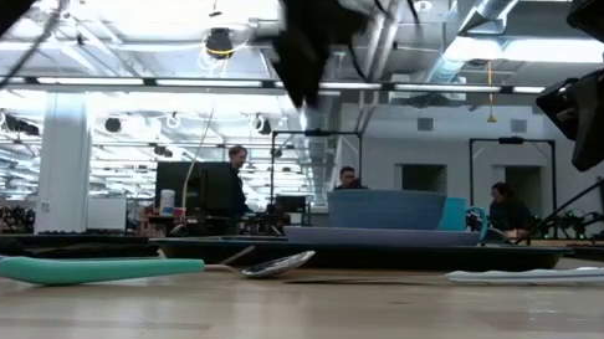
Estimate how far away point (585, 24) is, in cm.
30.0
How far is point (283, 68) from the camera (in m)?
0.485
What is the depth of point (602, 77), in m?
0.311
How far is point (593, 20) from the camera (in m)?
0.295
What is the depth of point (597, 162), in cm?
28.5
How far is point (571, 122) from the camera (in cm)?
37.2
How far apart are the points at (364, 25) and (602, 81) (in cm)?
24.9
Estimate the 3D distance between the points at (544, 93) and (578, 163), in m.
0.099
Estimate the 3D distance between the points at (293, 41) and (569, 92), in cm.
25.5
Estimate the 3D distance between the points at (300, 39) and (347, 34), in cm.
13.7
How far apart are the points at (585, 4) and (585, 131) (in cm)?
8.8
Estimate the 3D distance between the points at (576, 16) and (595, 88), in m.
0.055
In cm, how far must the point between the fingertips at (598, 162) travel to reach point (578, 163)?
1.4
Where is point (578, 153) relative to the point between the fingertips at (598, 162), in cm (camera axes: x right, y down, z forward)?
-0.3, -0.7, 1.5
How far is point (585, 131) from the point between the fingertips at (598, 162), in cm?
3.4
